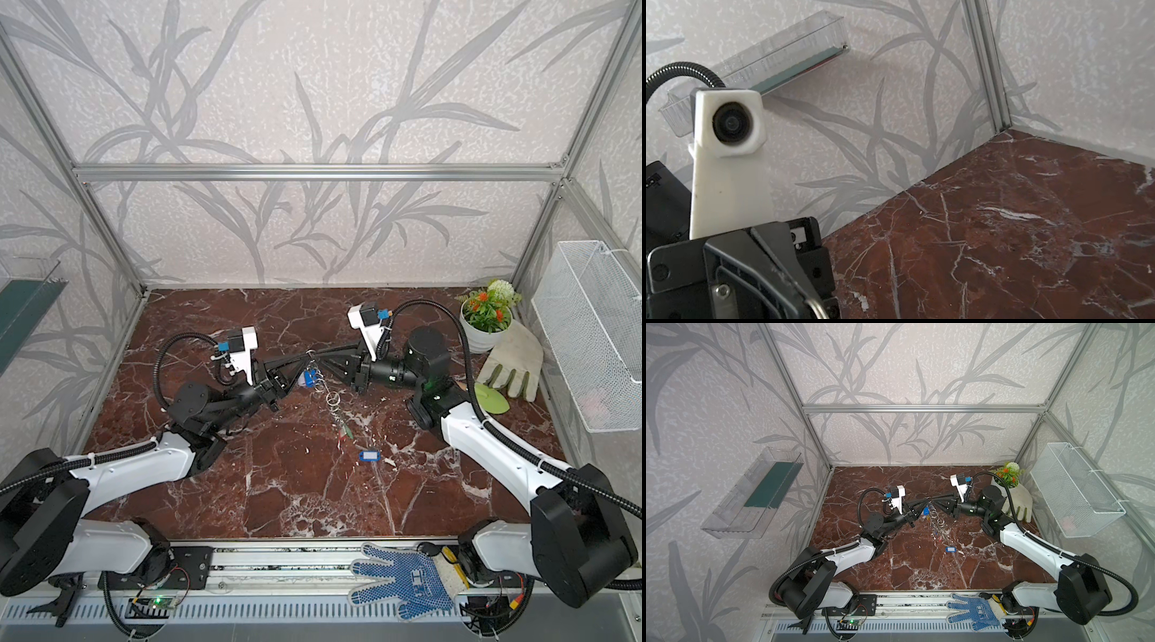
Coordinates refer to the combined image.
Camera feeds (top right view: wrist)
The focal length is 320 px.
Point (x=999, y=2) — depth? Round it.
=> 29 in.
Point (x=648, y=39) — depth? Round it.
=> 20 in.
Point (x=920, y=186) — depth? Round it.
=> 29 in.
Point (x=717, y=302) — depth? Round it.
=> 5 in.
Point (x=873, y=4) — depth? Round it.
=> 27 in.
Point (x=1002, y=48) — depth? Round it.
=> 31 in.
